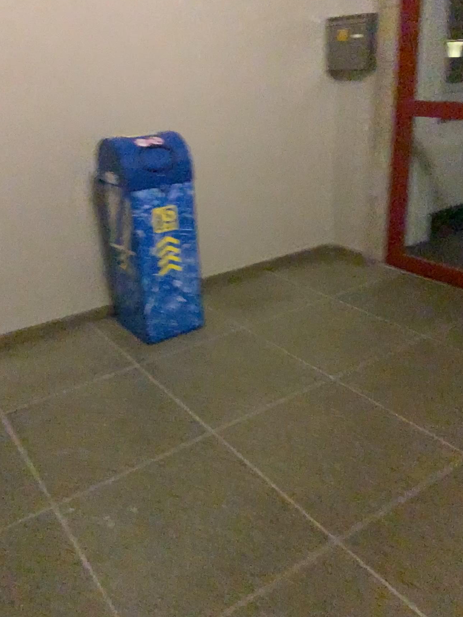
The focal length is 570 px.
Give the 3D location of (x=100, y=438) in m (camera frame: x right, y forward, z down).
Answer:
(-0.54, 2.38, 0.54)

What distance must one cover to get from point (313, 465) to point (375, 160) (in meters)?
2.53

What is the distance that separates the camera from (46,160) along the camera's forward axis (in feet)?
10.0

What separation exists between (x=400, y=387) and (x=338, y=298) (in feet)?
3.46

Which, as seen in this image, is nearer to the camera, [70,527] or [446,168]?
[70,527]

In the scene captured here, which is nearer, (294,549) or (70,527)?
(294,549)

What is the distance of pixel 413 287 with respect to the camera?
3662 mm

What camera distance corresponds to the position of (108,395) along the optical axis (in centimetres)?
267

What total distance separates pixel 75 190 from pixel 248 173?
116 cm

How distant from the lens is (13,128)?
9.60ft

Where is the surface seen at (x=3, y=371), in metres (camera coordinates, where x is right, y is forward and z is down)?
(-1.17, 2.92, 0.32)

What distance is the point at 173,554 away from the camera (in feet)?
5.92

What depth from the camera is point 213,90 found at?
345cm

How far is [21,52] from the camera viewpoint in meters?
2.83

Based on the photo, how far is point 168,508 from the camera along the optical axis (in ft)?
6.53

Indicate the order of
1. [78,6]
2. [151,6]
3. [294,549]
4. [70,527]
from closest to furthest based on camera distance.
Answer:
[294,549] < [70,527] < [78,6] < [151,6]

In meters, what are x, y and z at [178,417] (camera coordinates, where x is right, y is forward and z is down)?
(-0.23, 2.49, 0.47)

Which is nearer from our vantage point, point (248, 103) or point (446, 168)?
point (248, 103)

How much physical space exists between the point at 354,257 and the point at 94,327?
6.44 feet

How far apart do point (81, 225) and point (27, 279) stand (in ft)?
1.40

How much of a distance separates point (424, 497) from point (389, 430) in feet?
1.27

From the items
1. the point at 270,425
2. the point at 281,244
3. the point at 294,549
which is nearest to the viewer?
the point at 294,549

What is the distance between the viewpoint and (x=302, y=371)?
2790 mm
